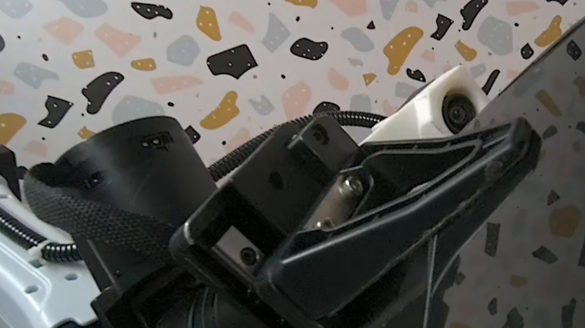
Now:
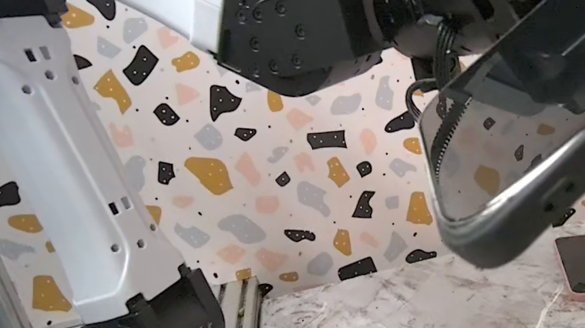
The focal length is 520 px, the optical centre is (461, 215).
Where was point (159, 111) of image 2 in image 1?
hidden
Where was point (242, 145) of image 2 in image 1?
hidden
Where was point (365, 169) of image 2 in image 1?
hidden
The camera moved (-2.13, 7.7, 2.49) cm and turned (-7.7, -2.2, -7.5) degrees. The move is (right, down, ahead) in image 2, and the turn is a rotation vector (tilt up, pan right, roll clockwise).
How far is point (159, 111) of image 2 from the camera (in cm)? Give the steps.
Same point in image 1: hidden, so can't triangulate
Depth by eye ≈ 66.1 cm
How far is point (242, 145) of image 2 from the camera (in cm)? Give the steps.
Same point in image 1: hidden, so can't triangulate
Depth by eye ≈ 70.2 cm
